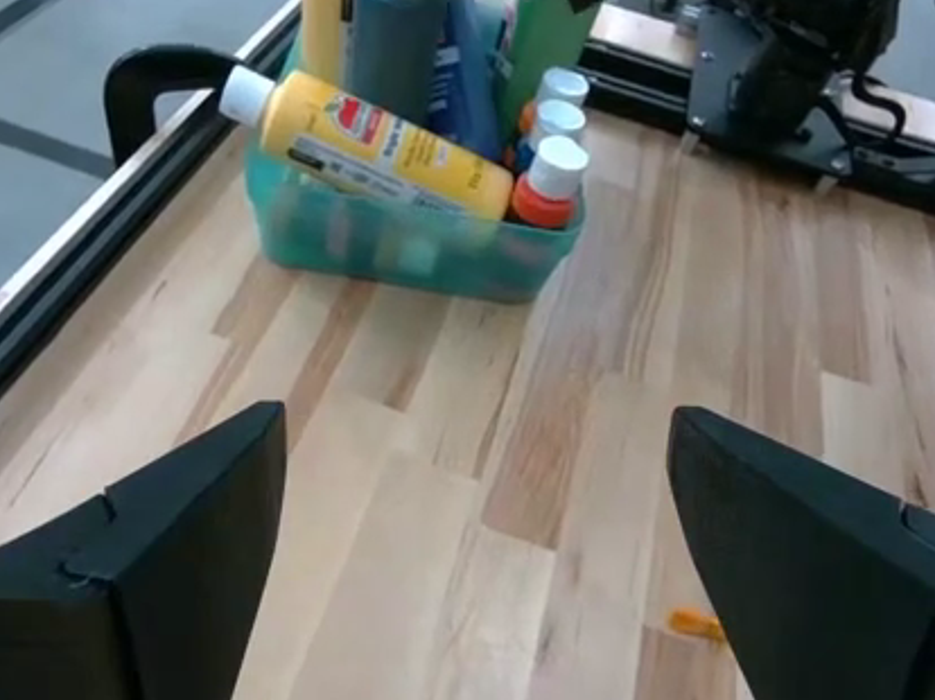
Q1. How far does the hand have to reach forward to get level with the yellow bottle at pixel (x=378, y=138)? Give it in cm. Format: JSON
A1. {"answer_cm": 28.6}

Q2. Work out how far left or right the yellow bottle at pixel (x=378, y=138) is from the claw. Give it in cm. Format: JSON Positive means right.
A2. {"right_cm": -3.0}

